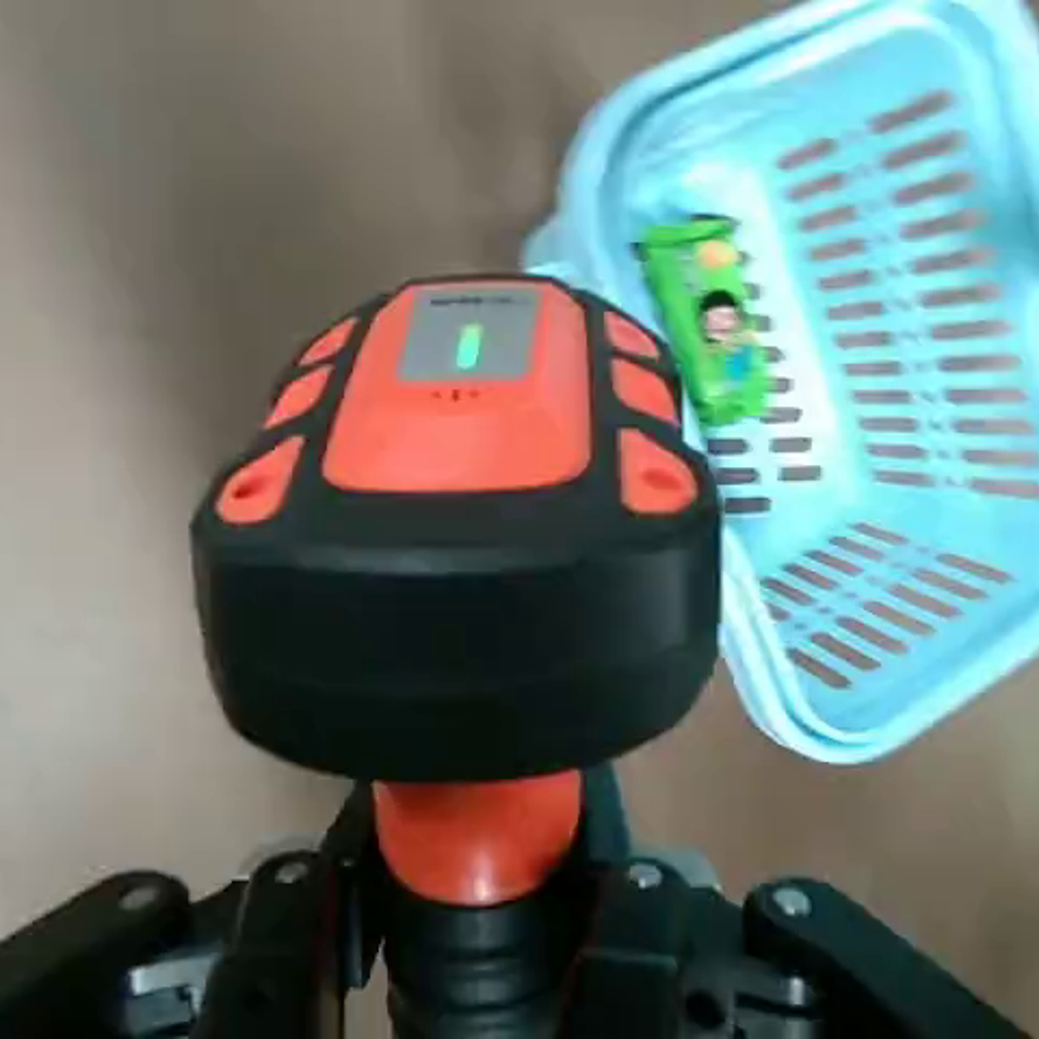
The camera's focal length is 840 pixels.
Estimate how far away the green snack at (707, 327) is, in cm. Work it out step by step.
Real span ≈ 12.0 cm
Edges: (682, 223), (730, 423)
Apparent span = √((730 - 682)² + (423 - 223)²) = 206 px
Depth = focal length · real span / apparent span = 840 · 12.0 / 206 = 48.9 cm
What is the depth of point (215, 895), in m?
0.111
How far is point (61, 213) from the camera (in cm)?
40.7
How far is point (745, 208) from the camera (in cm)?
52.5
